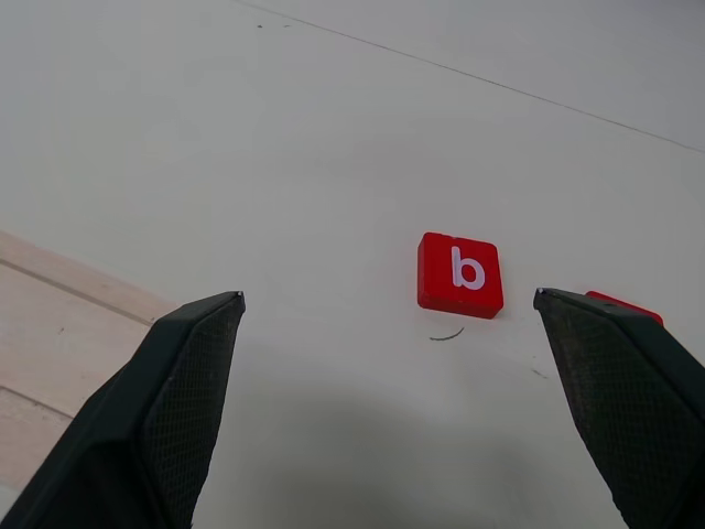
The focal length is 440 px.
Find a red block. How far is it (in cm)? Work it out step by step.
Location: (458, 269)
Edge pixels: (418, 268), (501, 282)
Apparent size = sqrt((501 - 418)^2 + (282 - 268)^2) = 84 px
True size: about 3.6 cm
Distance from the camera = focal length * true size / apparent size = 440 * 3.6 / 84 = 18.9 cm
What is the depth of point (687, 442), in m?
0.061
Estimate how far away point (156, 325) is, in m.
0.076
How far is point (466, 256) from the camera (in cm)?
19.0
